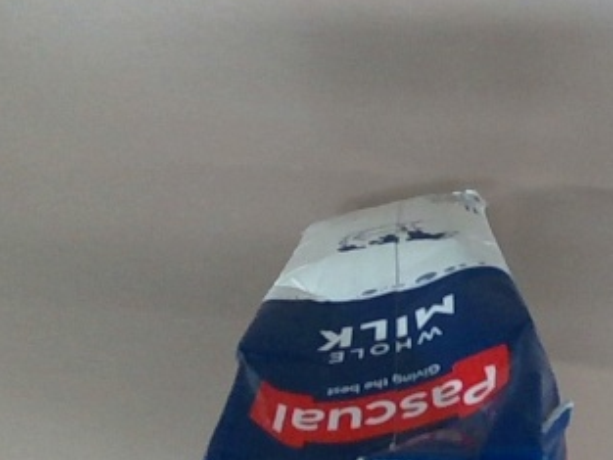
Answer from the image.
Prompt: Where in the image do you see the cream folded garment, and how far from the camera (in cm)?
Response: I'd need a view that shows the cream folded garment, and this one doesn't.

Prompt: What depth does the camera see the blue milk @ (398, 374) at, in cm?
Response: Approx. 14.7 centimetres.

